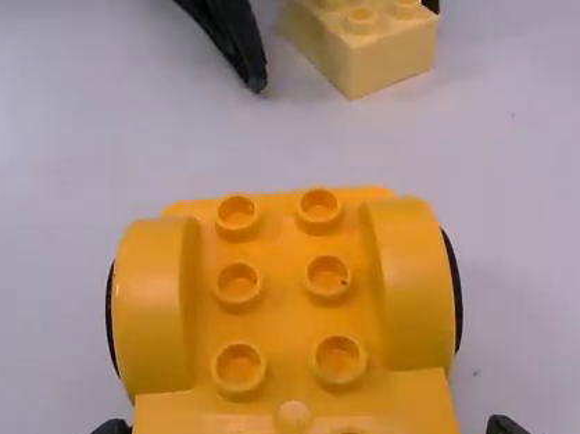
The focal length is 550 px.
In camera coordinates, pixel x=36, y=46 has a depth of twenty-one centimetres.
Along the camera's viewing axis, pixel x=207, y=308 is nine centimetres out.
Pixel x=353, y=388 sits nine centimetres from the camera.
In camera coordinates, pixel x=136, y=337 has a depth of eight centimetres.
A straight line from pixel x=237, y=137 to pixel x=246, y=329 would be nine centimetres long.
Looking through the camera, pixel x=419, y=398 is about eight centimetres away.
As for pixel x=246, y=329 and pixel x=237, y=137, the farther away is pixel x=237, y=137.
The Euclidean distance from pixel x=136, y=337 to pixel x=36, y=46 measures sixteen centimetres.
